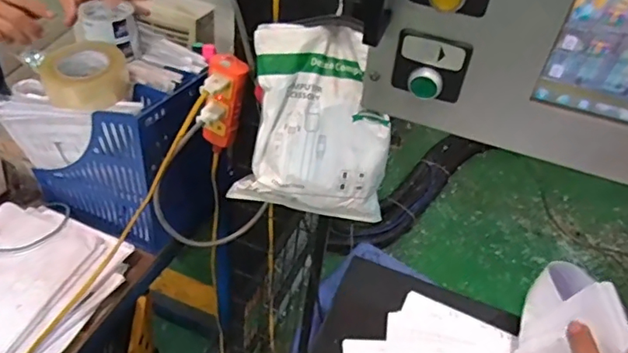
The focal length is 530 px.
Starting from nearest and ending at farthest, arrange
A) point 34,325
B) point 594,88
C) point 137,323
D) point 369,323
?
point 594,88 < point 369,323 < point 34,325 < point 137,323

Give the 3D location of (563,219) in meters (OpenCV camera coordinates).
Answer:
(1.141, 0.197, 2.422)

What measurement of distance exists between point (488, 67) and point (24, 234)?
2.810ft

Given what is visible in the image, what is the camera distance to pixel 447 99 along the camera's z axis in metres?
0.462

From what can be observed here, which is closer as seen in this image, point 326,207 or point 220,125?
point 326,207

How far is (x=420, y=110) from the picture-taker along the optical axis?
1.581 ft

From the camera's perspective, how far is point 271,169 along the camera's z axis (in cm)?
73.4

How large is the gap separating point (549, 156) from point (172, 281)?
1.606 m

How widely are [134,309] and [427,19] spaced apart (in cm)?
122.0

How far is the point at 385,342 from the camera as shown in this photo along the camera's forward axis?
551 millimetres

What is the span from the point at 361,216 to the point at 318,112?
0.183 meters

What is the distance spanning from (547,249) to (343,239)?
0.893m

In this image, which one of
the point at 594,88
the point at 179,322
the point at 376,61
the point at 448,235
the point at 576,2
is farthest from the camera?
the point at 448,235

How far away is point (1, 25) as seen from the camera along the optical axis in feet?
2.837

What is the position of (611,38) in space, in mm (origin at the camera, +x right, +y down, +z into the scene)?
(214, -99, 382)

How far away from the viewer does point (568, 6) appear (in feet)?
1.235

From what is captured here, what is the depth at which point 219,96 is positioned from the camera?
0.835 m

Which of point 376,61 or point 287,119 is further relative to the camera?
point 287,119

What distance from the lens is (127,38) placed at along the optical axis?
0.934 m

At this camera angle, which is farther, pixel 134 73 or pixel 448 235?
pixel 448 235

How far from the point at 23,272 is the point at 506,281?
174.1cm

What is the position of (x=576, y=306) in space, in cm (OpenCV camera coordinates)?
(22.5, 11.2, 45.5)

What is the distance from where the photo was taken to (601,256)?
7.417ft
